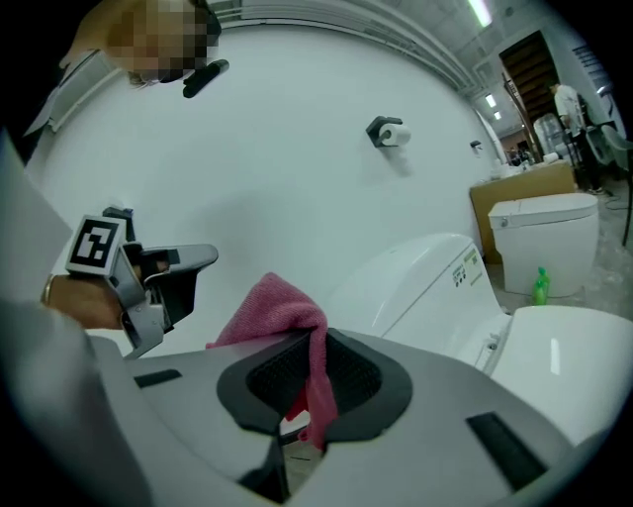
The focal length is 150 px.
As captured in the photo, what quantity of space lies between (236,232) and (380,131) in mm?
676

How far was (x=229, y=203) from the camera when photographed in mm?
387

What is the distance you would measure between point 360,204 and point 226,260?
47.3 cm

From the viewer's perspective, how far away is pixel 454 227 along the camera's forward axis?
0.71m

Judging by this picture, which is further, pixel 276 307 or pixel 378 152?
pixel 378 152

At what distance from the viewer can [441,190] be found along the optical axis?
683 mm

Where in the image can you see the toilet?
[424, 277]

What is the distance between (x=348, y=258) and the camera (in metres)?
0.49

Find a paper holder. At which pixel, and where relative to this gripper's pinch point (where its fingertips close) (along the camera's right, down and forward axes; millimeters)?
(387,132), offset (285, -552, 367)

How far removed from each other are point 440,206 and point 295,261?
82.5cm

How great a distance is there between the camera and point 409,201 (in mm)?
590

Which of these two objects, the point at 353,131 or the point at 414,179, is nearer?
the point at 353,131

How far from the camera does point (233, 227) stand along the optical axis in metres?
0.39

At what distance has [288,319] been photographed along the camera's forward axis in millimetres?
100

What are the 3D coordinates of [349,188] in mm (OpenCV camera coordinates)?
(110, -237, 500)

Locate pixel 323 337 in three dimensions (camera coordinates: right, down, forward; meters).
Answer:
(0.004, 0.058, 0.099)

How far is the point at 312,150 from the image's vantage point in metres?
0.47

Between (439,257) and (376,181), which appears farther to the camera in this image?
(376,181)

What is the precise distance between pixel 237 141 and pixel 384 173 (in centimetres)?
56.8
